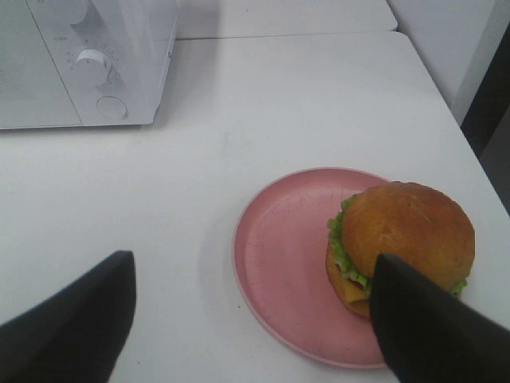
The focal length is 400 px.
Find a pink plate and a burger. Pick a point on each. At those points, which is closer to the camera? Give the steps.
Pink plate: at (279, 240), depth ~ 40.0 cm
Burger: at (402, 231), depth ~ 28.3 cm
Depths: 28.3 < 40.0
Closer to the camera: burger
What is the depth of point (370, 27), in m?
0.683
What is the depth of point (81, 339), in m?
0.088
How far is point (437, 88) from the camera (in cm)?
56.8
